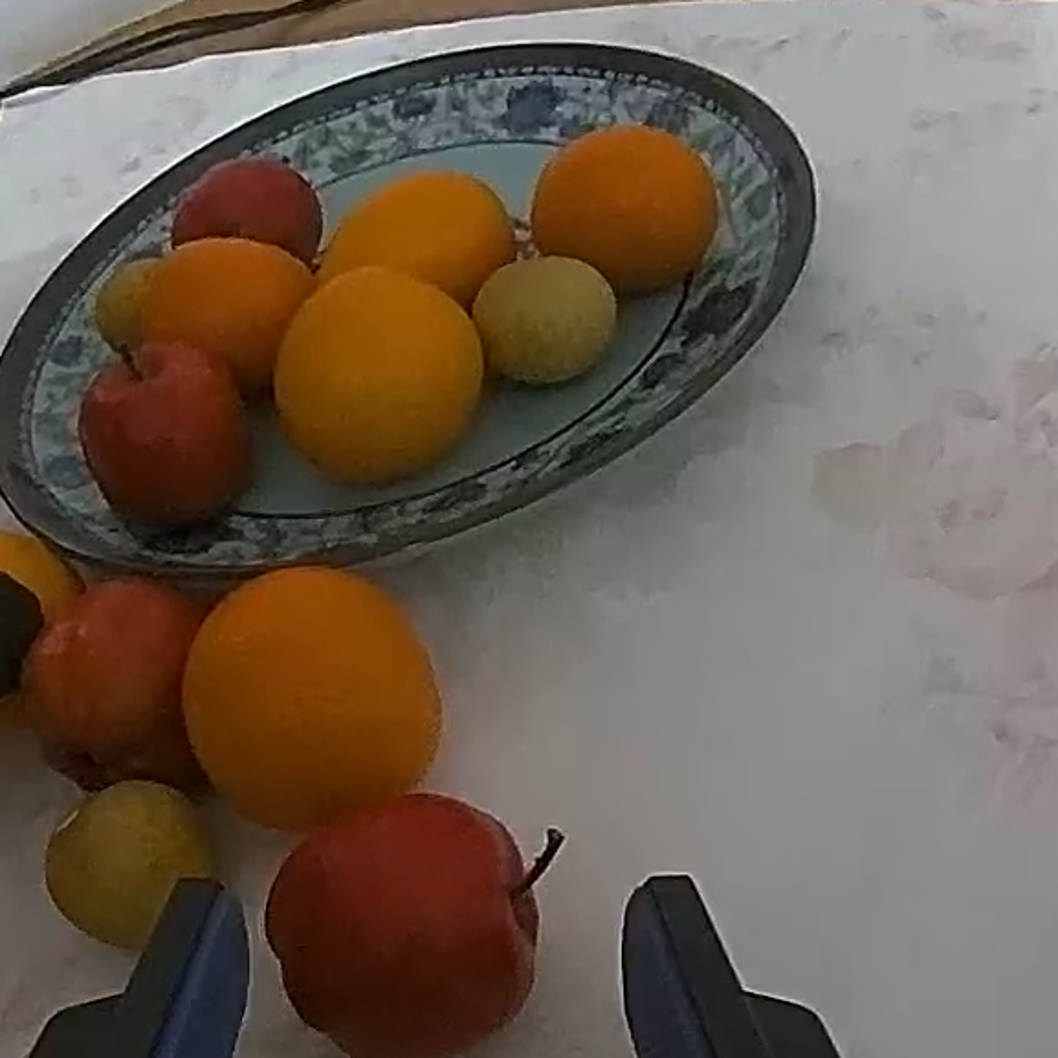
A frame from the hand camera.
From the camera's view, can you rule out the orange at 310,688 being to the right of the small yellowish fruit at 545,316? Yes.
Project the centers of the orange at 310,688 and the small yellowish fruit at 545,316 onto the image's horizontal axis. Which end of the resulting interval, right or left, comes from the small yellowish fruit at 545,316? Right.
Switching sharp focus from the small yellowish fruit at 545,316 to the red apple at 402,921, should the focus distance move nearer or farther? Nearer.
